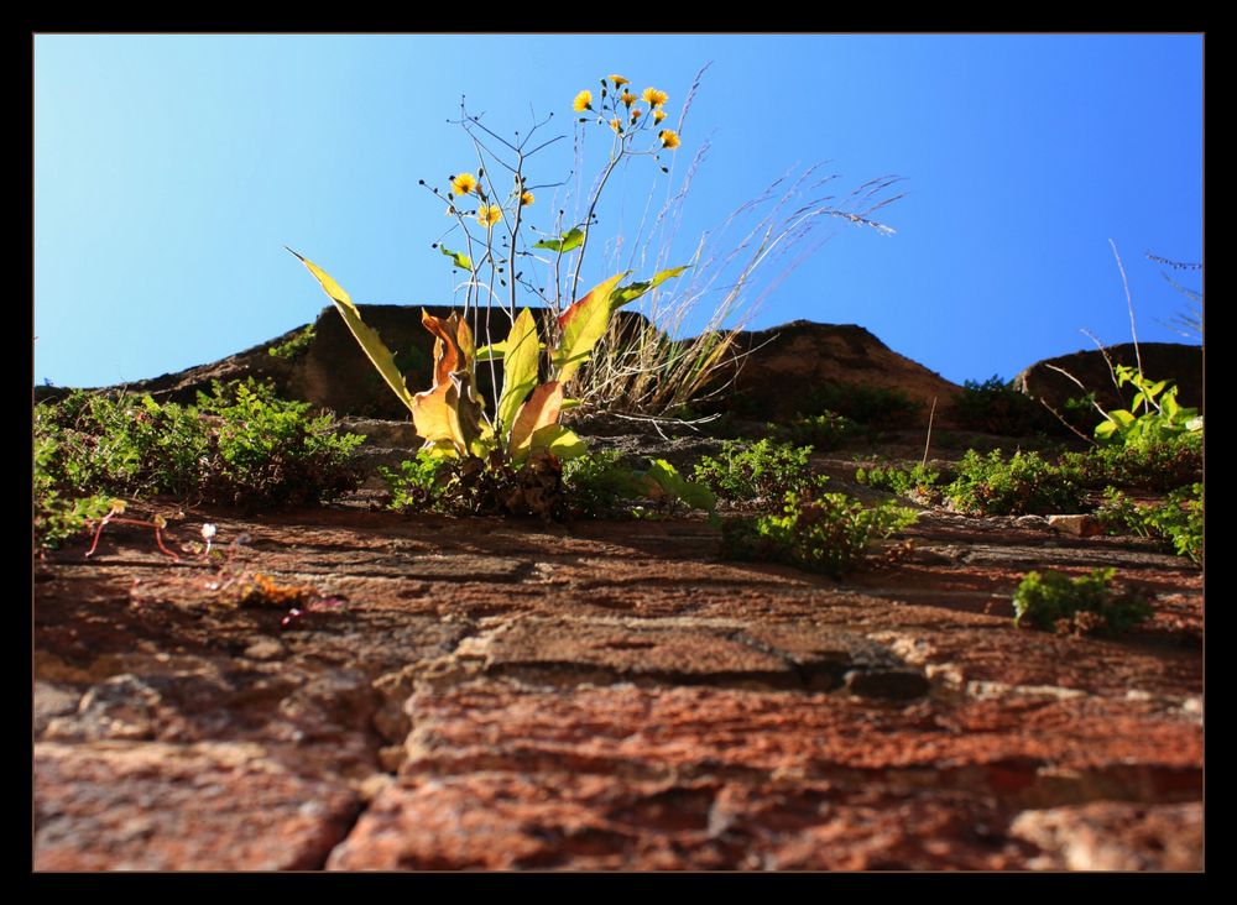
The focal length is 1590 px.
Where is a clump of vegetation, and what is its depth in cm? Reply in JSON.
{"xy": [542, 487], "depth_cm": 115.9}
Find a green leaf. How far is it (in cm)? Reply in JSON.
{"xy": [361, 331], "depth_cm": 119.5}
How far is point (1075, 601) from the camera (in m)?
0.868
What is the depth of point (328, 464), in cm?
122.9
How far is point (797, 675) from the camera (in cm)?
78.9
